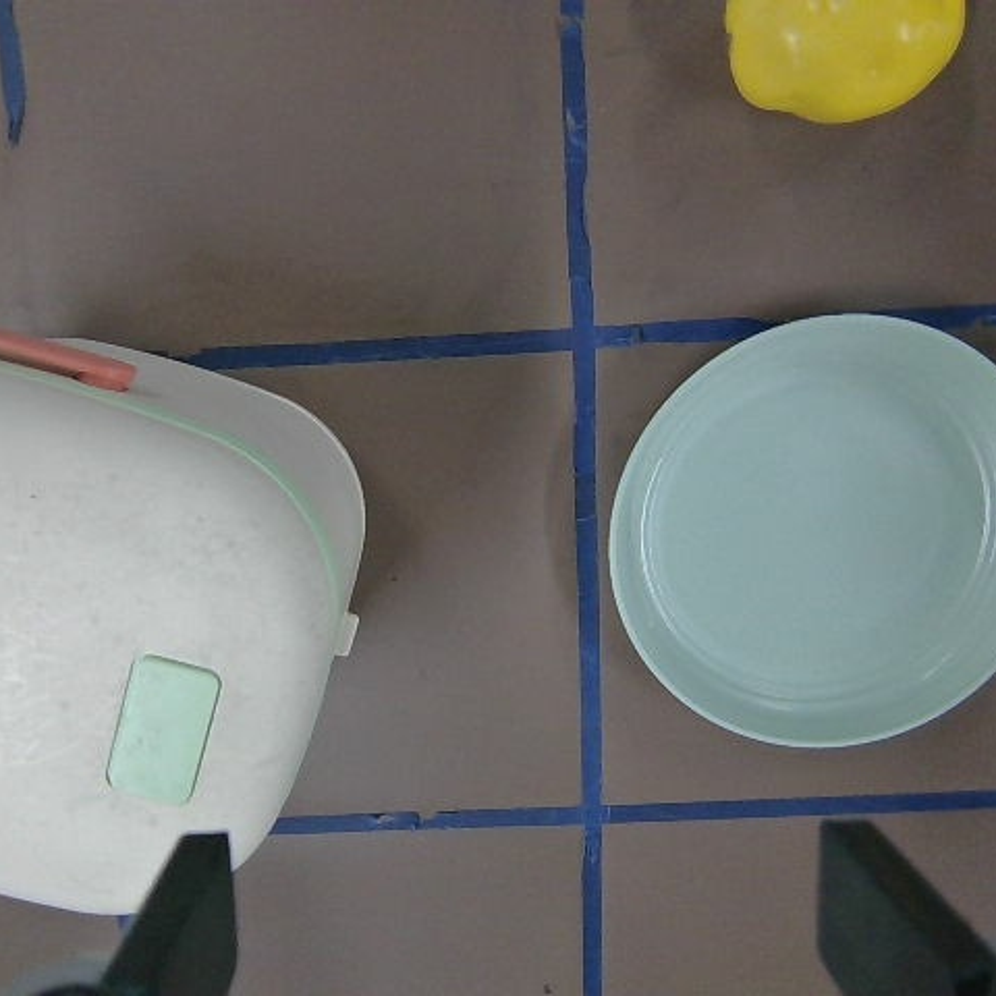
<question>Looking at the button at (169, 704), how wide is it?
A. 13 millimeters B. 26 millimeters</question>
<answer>B</answer>
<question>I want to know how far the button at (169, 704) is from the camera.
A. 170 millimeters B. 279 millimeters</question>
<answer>B</answer>
